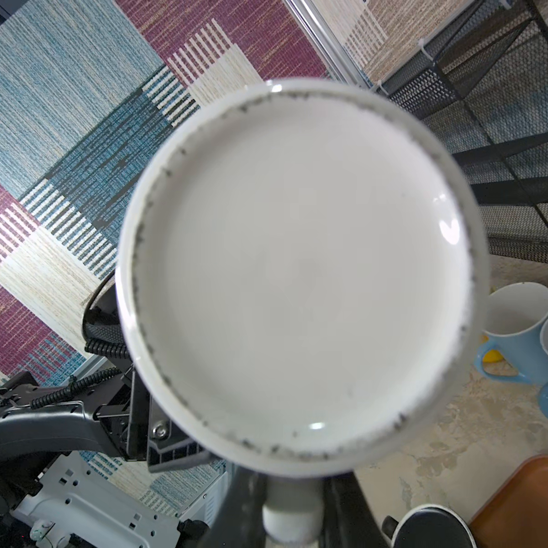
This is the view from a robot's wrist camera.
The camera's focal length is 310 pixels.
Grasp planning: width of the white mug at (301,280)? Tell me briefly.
roughly 0.069 meters
